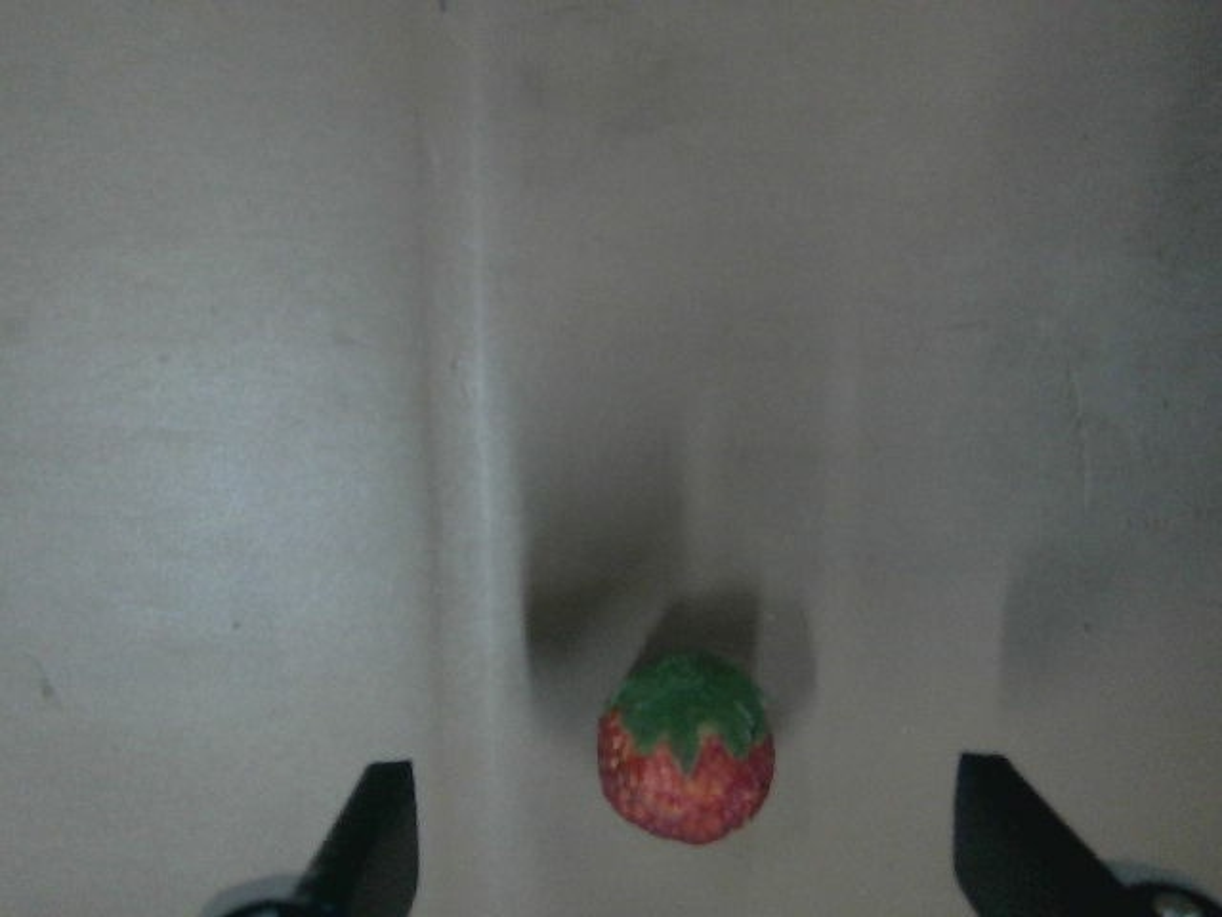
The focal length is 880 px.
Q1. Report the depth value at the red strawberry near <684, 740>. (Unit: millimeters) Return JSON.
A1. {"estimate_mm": 150}

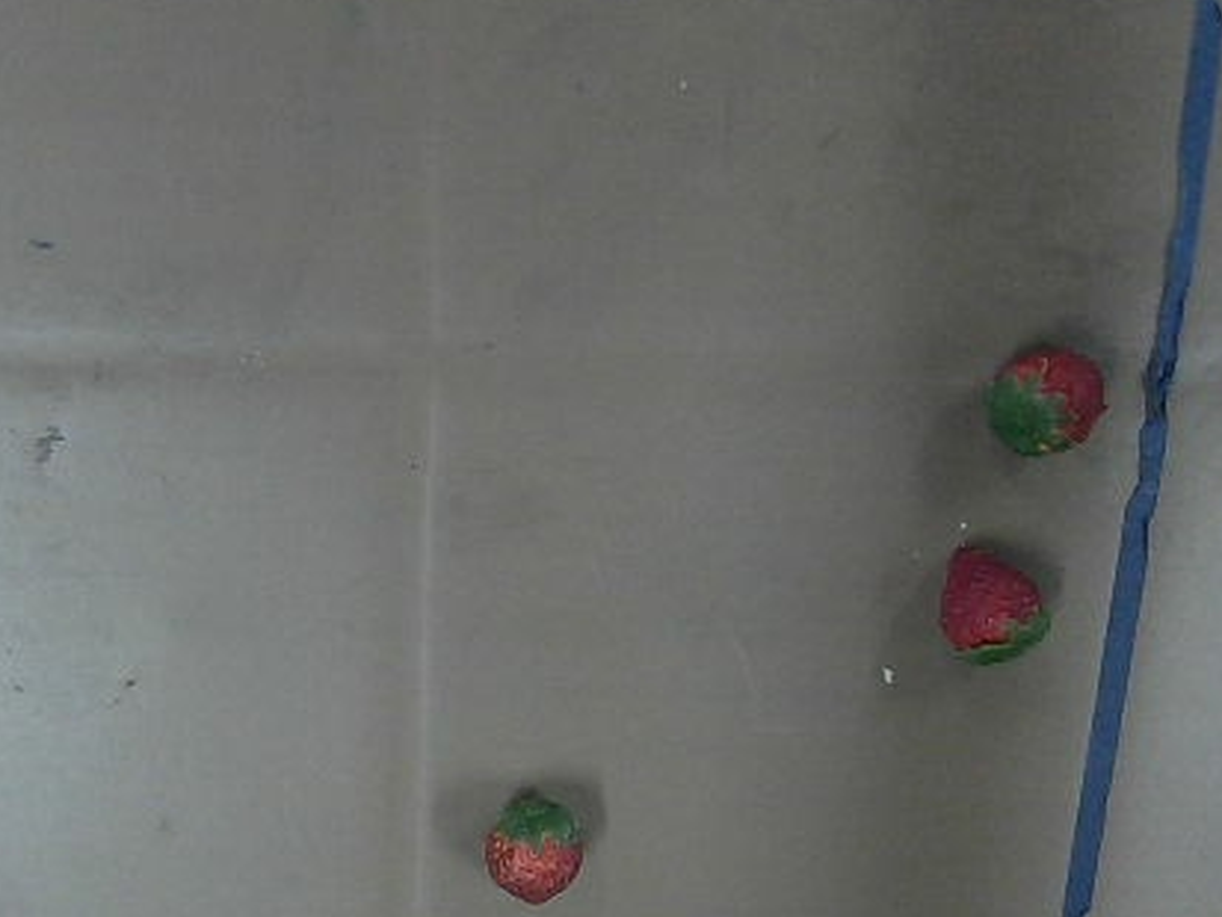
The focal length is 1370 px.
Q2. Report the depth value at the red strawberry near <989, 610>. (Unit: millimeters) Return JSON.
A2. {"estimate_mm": 428}

